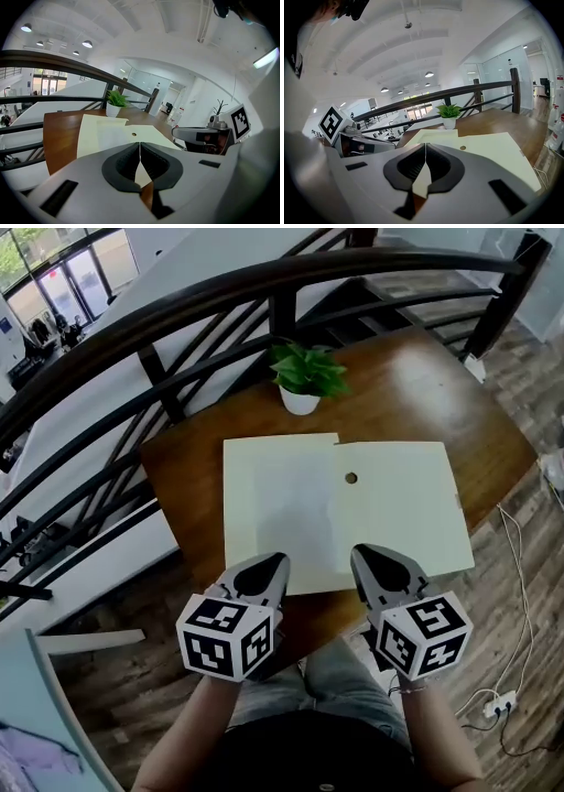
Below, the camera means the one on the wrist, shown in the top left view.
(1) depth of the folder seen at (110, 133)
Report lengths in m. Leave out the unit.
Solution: 0.294
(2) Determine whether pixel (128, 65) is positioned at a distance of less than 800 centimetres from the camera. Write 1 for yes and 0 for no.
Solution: 1
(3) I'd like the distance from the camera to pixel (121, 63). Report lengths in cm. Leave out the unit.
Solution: 294.8
